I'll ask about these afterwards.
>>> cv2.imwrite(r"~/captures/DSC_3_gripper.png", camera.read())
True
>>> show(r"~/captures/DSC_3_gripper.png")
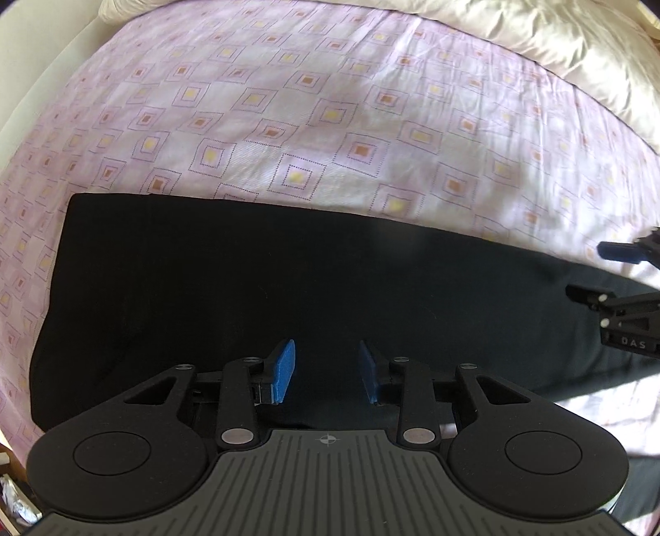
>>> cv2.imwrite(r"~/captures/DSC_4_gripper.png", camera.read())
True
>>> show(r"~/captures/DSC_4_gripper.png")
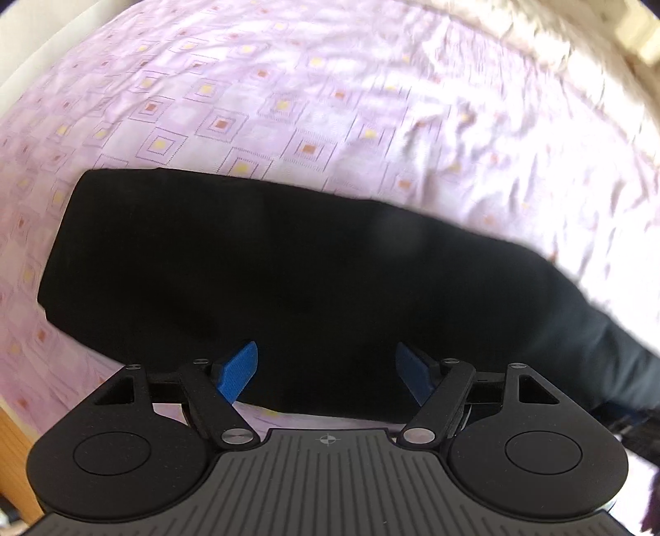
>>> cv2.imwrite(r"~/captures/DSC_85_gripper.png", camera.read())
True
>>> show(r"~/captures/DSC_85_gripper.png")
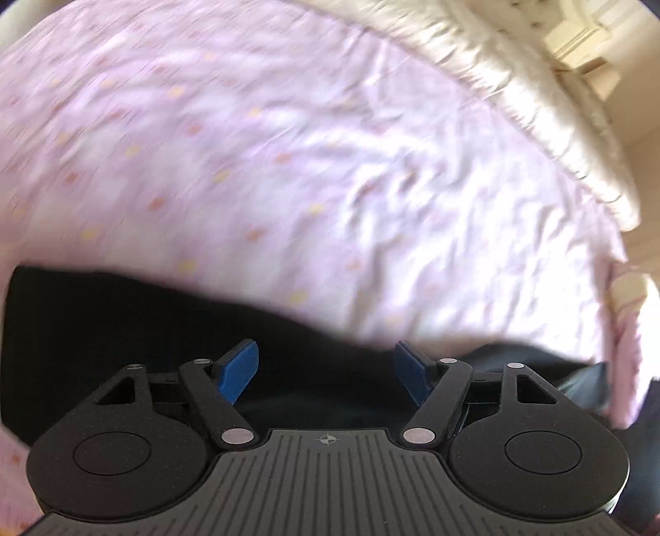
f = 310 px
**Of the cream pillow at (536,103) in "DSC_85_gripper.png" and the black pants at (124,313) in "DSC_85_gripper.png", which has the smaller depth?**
the black pants

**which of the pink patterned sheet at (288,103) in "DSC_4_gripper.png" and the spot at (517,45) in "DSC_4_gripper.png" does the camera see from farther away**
the spot at (517,45) in "DSC_4_gripper.png"

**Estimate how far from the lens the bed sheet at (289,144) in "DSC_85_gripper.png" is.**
27.8 centimeters

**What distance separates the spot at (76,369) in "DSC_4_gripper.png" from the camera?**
17.3 centimeters

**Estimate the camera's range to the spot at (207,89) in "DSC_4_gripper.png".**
26.2 centimeters

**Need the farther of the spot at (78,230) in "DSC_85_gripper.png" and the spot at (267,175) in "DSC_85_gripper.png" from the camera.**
the spot at (267,175) in "DSC_85_gripper.png"

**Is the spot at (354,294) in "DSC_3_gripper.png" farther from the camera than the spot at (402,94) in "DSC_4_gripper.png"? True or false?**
false

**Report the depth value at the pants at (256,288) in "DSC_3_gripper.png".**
22.9 centimeters

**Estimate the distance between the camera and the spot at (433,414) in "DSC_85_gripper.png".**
6.8 centimeters

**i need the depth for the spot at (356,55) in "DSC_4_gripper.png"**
30.1 centimeters

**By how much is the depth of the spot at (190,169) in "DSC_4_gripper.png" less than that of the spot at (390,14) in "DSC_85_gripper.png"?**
14.4 centimeters

